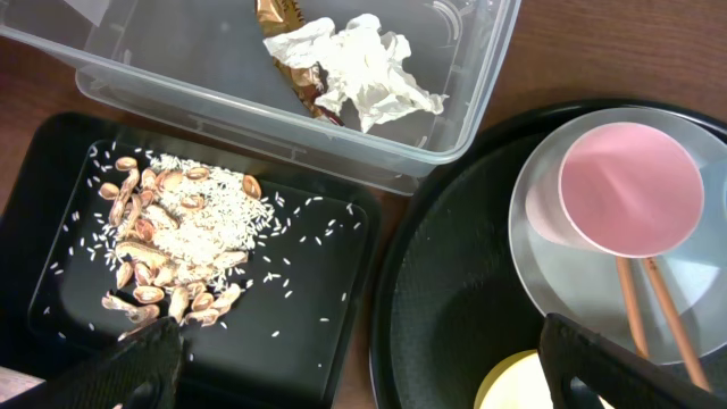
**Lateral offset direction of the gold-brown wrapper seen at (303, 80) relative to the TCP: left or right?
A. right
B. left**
B. left

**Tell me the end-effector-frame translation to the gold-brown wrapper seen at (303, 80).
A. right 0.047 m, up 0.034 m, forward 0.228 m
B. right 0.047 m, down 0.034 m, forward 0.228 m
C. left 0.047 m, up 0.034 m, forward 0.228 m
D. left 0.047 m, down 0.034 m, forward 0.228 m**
C. left 0.047 m, up 0.034 m, forward 0.228 m

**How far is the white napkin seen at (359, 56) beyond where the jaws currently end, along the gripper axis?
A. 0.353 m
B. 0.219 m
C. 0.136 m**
B. 0.219 m

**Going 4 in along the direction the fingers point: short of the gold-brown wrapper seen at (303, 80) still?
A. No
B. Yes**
B. Yes

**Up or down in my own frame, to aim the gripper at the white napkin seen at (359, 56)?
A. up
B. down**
A. up

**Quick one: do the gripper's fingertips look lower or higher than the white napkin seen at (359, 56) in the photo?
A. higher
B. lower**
B. lower

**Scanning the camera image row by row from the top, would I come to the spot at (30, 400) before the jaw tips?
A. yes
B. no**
B. no

